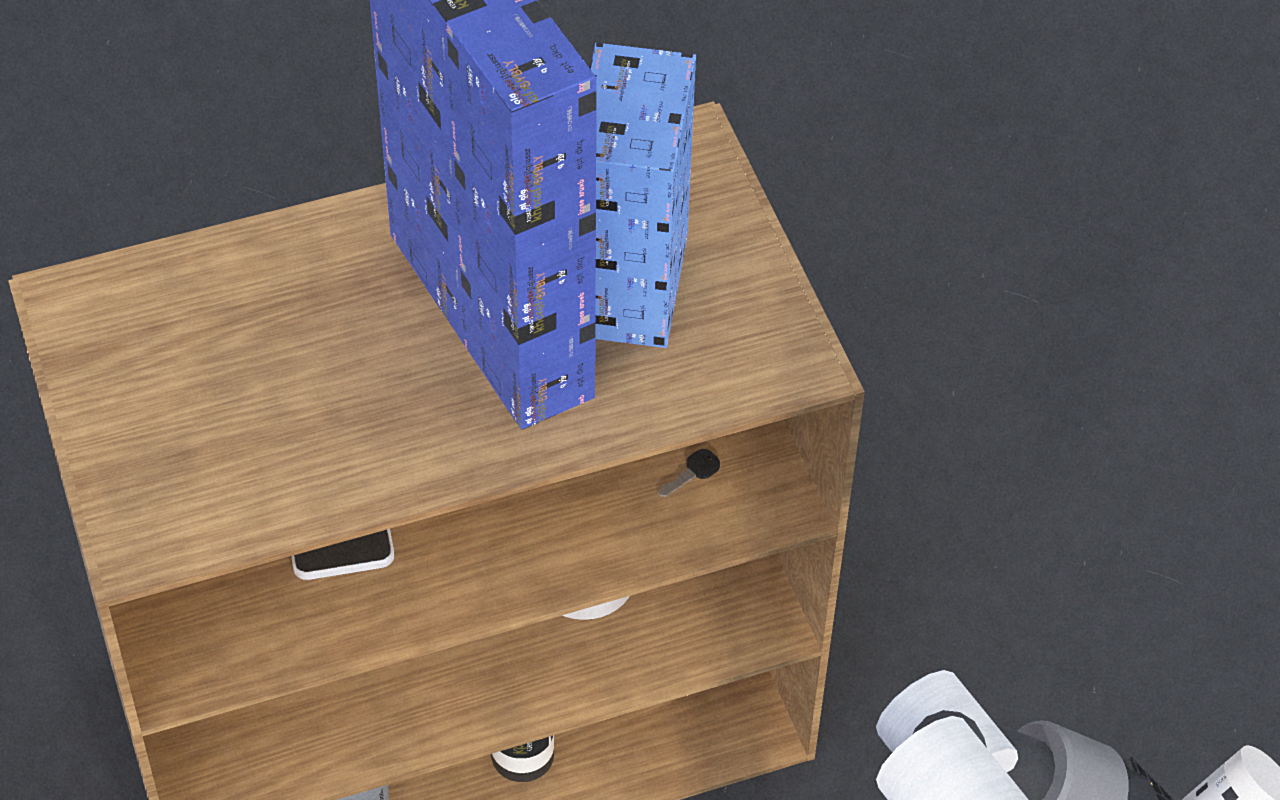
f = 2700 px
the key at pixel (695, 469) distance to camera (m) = 1.90
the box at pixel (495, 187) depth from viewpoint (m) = 1.57
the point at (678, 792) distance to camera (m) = 2.11
